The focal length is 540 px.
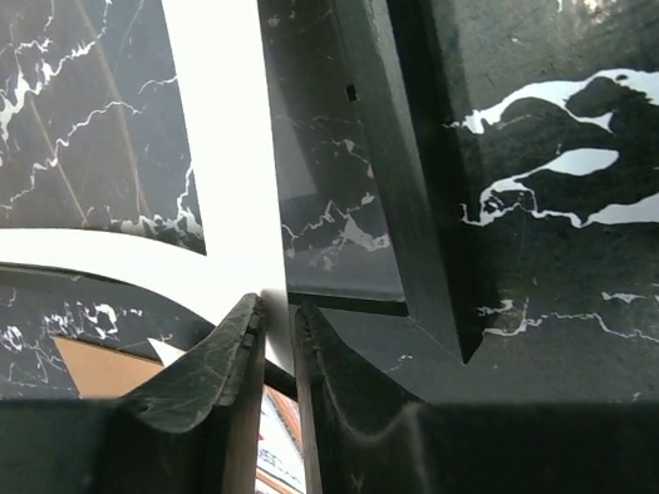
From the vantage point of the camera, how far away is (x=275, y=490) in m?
0.290

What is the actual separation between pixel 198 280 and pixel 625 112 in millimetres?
171

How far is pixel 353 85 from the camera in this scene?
144mm

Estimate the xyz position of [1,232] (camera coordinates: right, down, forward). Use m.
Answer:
(-0.233, -0.010, 0.367)

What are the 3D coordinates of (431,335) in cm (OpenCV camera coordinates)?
(3.0, 2.7, 16.6)

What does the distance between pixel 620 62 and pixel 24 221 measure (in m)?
0.342

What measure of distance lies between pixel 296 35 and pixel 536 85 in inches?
2.78

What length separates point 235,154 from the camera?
19.0 centimetres

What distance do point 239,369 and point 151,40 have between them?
0.154 meters

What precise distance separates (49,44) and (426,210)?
198 millimetres

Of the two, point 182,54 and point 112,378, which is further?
point 112,378

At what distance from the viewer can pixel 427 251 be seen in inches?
6.02

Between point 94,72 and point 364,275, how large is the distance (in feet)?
0.485

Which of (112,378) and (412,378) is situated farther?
(112,378)

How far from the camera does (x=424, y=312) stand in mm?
164

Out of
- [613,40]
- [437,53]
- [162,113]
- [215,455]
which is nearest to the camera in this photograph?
[215,455]

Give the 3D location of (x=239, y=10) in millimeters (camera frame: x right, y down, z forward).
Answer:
(-28, -73, 165)

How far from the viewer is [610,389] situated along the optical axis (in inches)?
6.12

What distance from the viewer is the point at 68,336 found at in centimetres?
38.1

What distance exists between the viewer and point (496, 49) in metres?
0.133

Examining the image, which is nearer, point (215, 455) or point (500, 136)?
point (215, 455)

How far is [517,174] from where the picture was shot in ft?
0.471

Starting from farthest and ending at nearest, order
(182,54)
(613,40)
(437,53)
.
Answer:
(182,54), (437,53), (613,40)
